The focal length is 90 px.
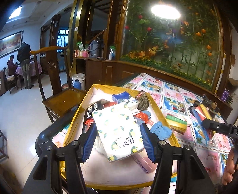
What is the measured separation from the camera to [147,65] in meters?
1.36

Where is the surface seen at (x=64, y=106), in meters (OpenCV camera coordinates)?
(-0.473, 0.054, 0.693)

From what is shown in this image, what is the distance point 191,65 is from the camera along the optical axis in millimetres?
1047

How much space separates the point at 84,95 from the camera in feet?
2.93

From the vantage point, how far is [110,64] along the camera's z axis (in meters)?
1.51

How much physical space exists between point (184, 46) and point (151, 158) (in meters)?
1.60

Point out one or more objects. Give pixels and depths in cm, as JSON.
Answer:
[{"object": "yellow box", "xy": [157, 110], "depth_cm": 28.4}, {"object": "red bag", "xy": [142, 116], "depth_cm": 24.5}, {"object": "blue cloth", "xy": [160, 130], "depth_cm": 18.5}, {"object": "wooden chair", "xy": [59, 95], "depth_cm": 82.5}, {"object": "pink pack", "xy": [142, 163], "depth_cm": 13.6}]

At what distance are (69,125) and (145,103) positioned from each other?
247 mm

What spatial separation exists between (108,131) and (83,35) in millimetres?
2350

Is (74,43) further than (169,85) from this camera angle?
Yes

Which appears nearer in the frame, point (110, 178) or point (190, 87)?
point (110, 178)

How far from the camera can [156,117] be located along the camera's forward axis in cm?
28.0

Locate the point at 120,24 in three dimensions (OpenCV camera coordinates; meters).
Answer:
(0.031, -1.302, 1.174)

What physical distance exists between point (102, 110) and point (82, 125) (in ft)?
0.42

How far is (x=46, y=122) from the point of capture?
105.1 centimetres

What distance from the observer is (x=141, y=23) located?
1069 millimetres

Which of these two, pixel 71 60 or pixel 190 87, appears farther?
pixel 71 60

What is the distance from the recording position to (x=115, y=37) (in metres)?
1.45
